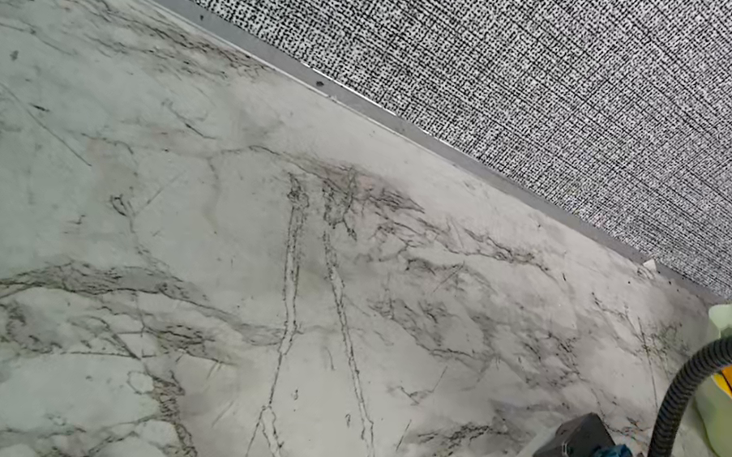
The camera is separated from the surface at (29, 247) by 32 cm.
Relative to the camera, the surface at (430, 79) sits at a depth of 49 cm.
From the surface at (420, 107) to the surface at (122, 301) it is 29 cm.
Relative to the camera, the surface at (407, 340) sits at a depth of 39 cm.
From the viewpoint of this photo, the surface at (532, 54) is 46 cm away.
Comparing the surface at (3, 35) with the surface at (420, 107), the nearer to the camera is the surface at (3, 35).
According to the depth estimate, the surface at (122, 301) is 32 cm from the camera.
